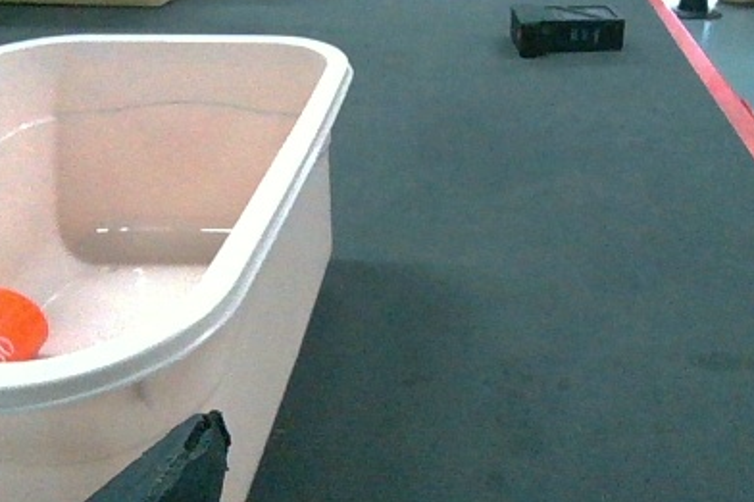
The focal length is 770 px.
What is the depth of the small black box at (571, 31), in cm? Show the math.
Actual size ≈ 14.5 cm
Opposite edges: (510, 31), (622, 31)
Size in the image = 622 - 510 = 112 px
Depth = focal length · actual size / size in the image = 770 · 14.5 / 112 = 99.7 cm
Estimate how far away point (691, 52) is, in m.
1.01
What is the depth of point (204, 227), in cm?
53.0
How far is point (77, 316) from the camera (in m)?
0.48
